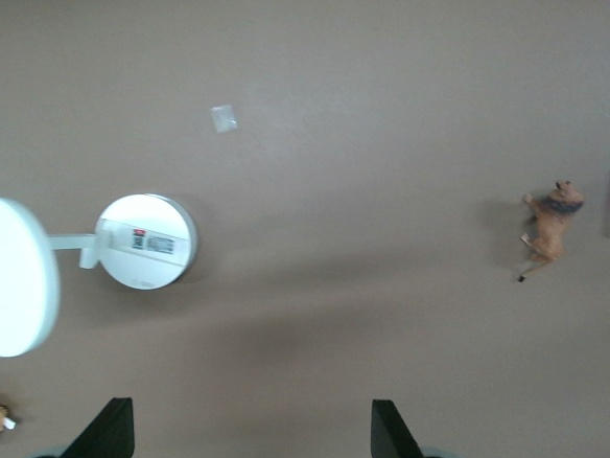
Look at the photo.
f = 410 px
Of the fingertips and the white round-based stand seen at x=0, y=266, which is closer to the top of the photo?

the white round-based stand seen at x=0, y=266

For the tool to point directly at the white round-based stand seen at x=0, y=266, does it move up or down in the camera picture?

up

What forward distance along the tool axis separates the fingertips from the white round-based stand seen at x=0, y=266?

12.5 centimeters

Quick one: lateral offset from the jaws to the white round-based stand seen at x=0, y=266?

left 18.8 centimeters

